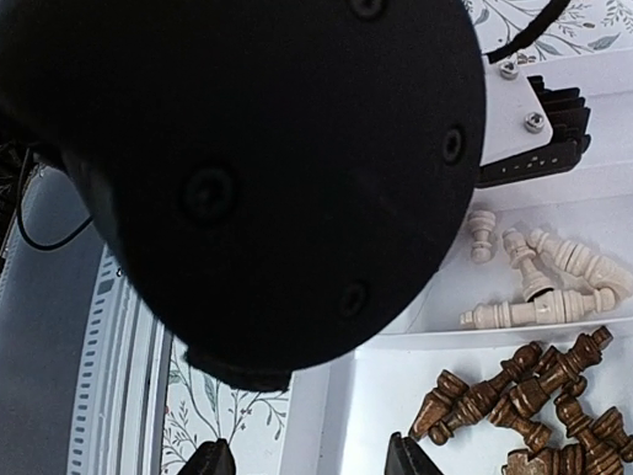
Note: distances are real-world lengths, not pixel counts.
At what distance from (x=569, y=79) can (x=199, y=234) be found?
0.269 metres

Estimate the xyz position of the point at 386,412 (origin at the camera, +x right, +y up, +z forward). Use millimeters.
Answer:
(39, -95, 212)

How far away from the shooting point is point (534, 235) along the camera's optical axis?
20.4cm

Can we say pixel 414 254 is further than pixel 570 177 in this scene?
No

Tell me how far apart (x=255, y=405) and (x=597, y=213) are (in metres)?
0.239

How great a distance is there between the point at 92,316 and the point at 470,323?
0.366 meters

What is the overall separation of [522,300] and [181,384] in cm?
24.3

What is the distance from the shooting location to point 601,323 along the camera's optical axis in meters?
0.162

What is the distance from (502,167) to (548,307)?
0.087 m

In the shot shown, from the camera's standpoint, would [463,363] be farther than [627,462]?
Yes

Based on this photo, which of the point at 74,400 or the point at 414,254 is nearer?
the point at 414,254

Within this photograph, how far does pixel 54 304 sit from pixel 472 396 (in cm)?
48.0

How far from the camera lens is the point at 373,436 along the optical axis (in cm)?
20.9

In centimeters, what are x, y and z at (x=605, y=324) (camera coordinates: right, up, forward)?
(13.3, -3.9, 15.8)

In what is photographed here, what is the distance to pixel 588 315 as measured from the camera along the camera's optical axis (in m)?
0.173

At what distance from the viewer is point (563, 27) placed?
0.869 ft

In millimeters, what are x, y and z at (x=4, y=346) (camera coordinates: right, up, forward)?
(-463, -161, 488)

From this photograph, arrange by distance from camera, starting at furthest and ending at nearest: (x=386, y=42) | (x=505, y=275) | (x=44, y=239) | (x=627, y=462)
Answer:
(x=44, y=239) > (x=505, y=275) > (x=627, y=462) > (x=386, y=42)

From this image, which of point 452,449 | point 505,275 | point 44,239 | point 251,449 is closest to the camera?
point 452,449

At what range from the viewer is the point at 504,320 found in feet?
0.628

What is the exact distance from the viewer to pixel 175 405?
28.7 cm

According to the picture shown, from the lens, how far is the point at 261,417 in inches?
9.78

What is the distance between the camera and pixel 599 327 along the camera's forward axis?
16.3cm
